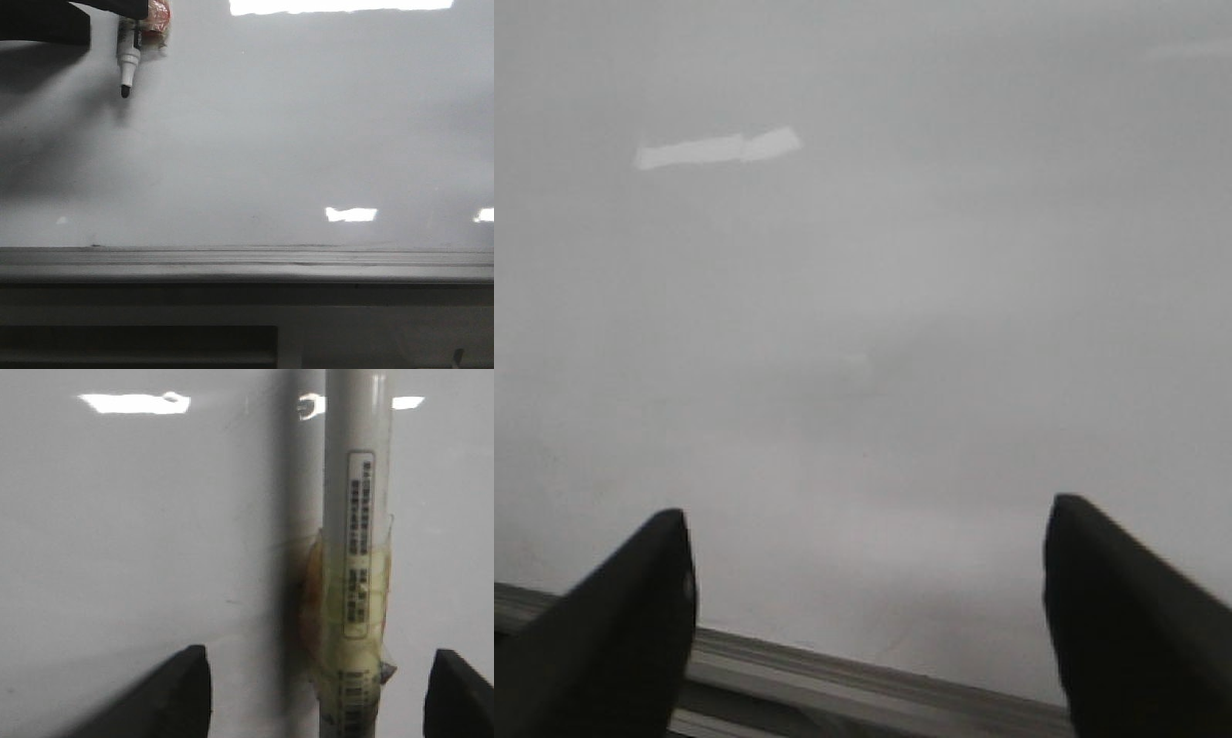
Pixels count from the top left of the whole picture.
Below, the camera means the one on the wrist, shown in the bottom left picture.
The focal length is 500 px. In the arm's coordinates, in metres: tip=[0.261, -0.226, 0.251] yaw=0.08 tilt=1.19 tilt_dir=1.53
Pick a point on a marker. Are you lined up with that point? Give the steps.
Marker: pixel (360, 519)
Going straight down, the gripper lands at: (320, 683)
Offset right in the image ≈ -0.006 m (measured in the arm's xy plane; from this camera angle, the point appears right of the landing spot)
Offset up in the image ≈ 0.016 m
Image right, in the arm's axes = (cos(yaw), sin(yaw)) = (cos(0.08), sin(0.08)) = (0.997, 0.080)
Image up, in the arm's axes = (-sin(yaw), cos(yaw)) = (-0.080, 0.997)
Move = offset right × image right + offset up × image up = -0.006 × (0.997, 0.080) + 0.016 × (-0.080, 0.997) = (-0.007, 0.015) m
Goal = tip + move = (0.261, -0.226) + (-0.007, 0.015) = (0.254, -0.211) m
Length of the move = √((-0.007)² + 0.015²) = 0.017 m
Lined up (within 0.02 m)? 0.017 < 0.02, so yes
